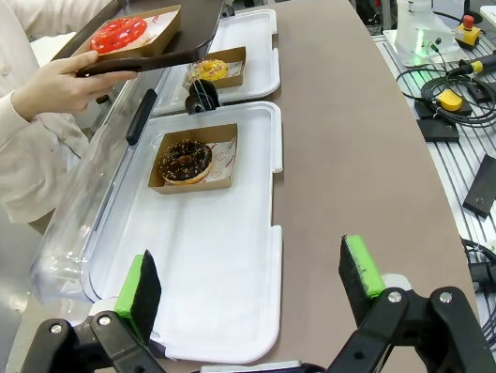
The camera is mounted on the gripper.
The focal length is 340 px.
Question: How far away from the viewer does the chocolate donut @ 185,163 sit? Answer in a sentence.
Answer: I'd estimate 0.558 m.

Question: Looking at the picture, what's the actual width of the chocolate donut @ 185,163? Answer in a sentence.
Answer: I'd put it at 0.091 m.

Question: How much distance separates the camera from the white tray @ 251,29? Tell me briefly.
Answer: Roughly 0.914 m.

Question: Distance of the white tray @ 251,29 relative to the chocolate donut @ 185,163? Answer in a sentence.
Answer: That's roughly 0.531 m.

